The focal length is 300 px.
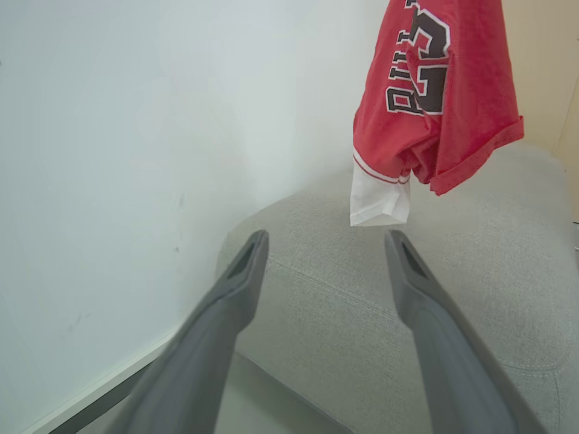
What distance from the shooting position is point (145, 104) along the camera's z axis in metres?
0.498

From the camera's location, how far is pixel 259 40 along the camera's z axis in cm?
61.8

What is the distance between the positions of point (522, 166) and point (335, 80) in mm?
570

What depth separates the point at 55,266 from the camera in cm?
45.6

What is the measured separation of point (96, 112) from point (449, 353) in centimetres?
53.5

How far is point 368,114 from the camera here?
0.322 m

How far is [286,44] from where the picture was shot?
668mm

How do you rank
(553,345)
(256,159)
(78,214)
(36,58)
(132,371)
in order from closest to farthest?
1. (553,345)
2. (36,58)
3. (78,214)
4. (132,371)
5. (256,159)

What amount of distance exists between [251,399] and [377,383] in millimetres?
324

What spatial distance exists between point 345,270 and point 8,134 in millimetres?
462

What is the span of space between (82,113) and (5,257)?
8.71 inches

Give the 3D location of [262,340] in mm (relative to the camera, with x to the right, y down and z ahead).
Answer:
(-43, 199, 465)

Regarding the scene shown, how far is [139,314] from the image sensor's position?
1.876 feet

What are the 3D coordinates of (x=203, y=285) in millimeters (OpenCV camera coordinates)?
(-189, 154, 668)

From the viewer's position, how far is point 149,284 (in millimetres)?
574

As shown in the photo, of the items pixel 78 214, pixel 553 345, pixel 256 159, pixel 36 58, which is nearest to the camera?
pixel 553 345

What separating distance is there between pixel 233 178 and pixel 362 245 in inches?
14.10

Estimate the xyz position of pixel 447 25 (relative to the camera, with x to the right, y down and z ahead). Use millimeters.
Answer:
(134, -165, 234)

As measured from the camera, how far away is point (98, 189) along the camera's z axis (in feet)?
1.562

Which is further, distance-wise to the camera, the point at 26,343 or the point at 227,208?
the point at 227,208

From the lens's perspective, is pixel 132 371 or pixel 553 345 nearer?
pixel 553 345

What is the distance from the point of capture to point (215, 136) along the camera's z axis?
607mm

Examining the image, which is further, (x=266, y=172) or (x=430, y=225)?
(x=266, y=172)
